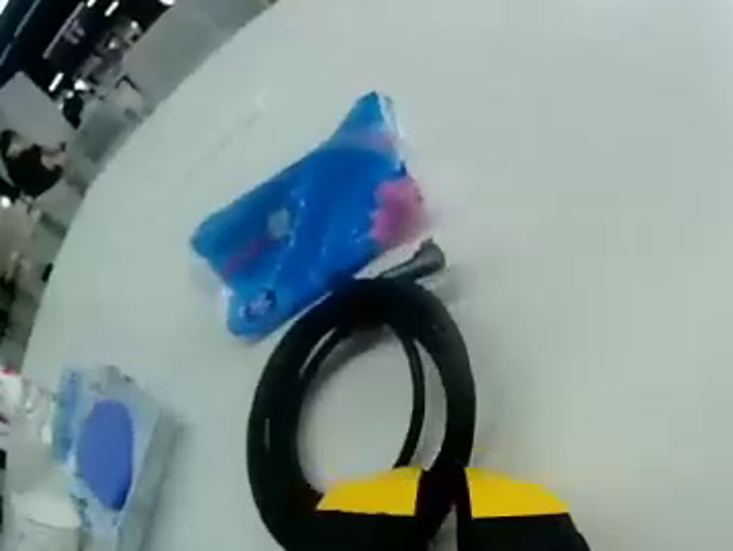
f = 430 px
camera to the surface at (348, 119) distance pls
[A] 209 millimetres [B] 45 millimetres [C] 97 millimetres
A
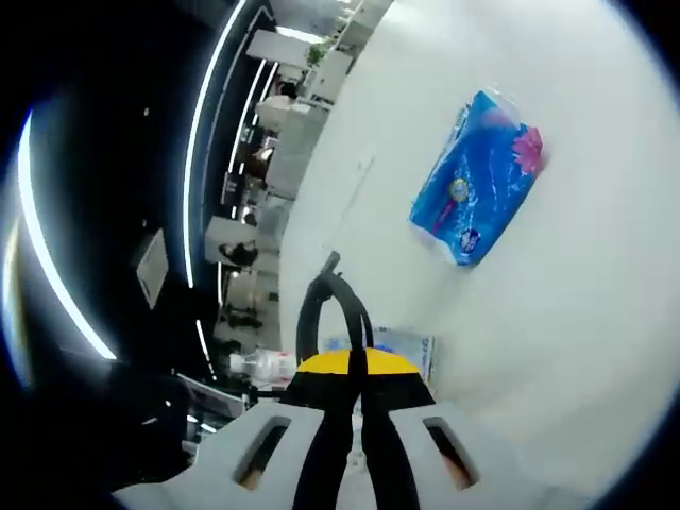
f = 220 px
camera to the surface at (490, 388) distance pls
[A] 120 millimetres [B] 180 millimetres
A
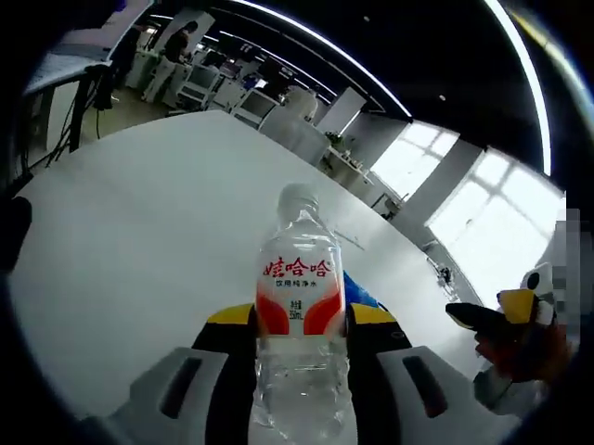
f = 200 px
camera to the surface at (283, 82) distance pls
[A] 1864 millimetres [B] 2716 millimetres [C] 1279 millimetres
B
